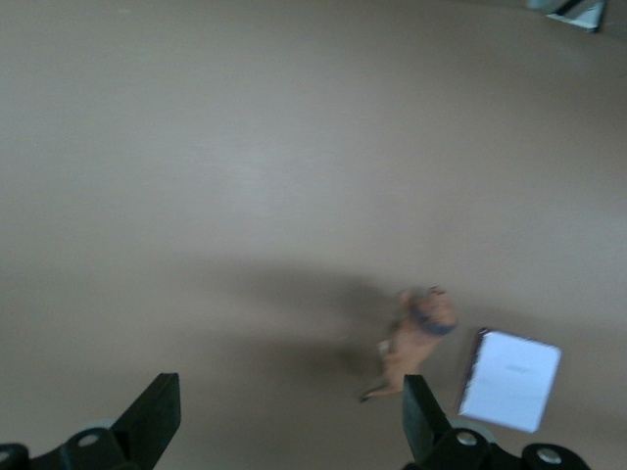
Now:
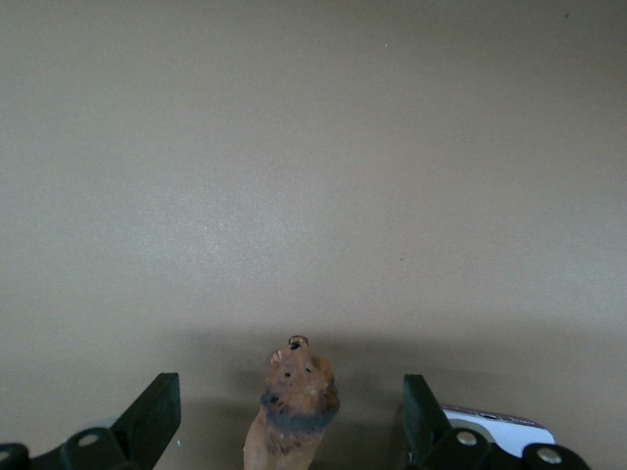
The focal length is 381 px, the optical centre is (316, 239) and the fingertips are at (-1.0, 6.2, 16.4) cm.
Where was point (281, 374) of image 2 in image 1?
[429, 306]
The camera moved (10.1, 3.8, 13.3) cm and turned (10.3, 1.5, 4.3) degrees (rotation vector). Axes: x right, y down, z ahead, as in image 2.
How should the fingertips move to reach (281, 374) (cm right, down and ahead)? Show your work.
Match in image 1: (429, 306)
Lens distortion: small
With the camera's turn undone = (429, 306) rotated by (-10.3, -1.5, -4.3) degrees = (431, 370)
Shift in x = 431 - 281 = 150 px
Pixels from centre = 431 - 316 = 115 px
Depth = (focal length * move right - pixels from centre * move ahead) / shift = (381 * 10.1 - 115 * 13.3) / 150 = (3848.1 - 1529.5) / 150 = 2318.6 / 150 = 15.5 cm
Right of the camera = (x - centre x) * depth / focal length = (281 - 316) * 15.5 / 381 = -1.4 cm
Down from the camera = (y - centre y) * depth / focal length = (374 - 239) * 15.5 / 381 = 5.5 cm
Offset = (right, down, depth) - fingertips = (-1.4, 5.5, 15.5) - (-1.0, 6.2, 16.4) = (-0.4, -0.7, -0.9) cm
Is that point where the fingertips would close? yes
